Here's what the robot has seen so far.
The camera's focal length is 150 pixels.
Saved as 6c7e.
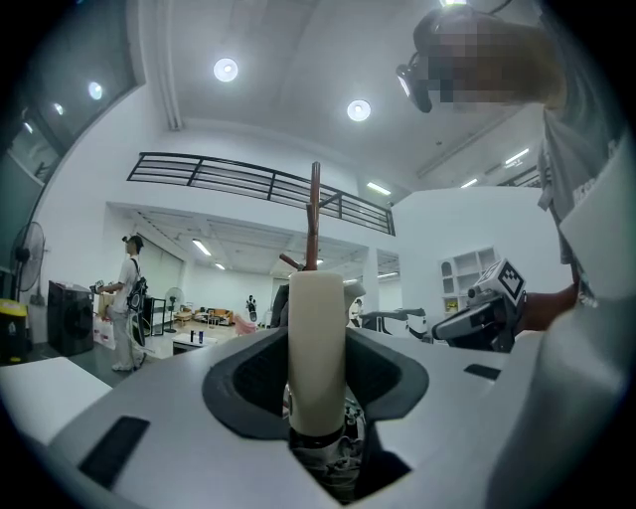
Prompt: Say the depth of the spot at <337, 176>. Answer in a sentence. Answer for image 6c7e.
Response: The camera sees the spot at <337, 176> at a depth of 3.57 metres.

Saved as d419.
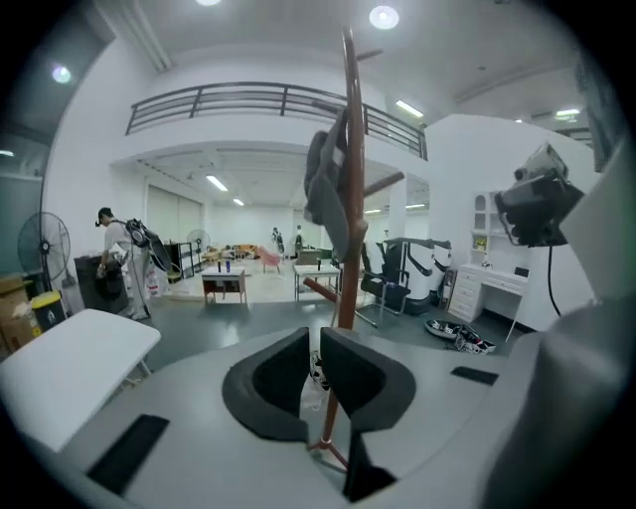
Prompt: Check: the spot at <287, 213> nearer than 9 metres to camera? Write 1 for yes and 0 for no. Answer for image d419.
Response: 1

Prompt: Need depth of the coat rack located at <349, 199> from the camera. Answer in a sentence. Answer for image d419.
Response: The coat rack located at <349, 199> appears at a camera distance of 0.25 metres.

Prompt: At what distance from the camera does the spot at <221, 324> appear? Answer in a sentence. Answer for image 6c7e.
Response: The camera's distance to the spot at <221, 324> comes out to 5.53 metres.

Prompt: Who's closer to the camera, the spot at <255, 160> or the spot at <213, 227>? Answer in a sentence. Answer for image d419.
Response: The nearer to the camera, of the spot at <255, 160> and the spot at <213, 227>, is the spot at <255, 160>.

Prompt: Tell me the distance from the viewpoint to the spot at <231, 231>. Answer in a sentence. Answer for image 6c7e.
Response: The spot at <231, 231> sits 3.06 metres from the camera.

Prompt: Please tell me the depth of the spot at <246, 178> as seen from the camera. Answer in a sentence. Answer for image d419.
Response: The camera sees the spot at <246, 178> at a depth of 3.63 metres.

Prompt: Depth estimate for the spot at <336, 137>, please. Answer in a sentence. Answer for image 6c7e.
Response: The spot at <336, 137> sits 3.24 metres from the camera.

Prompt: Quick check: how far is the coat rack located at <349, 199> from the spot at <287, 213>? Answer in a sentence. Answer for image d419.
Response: Going straight from the coat rack located at <349, 199> to the spot at <287, 213> covers 6.59 metres.

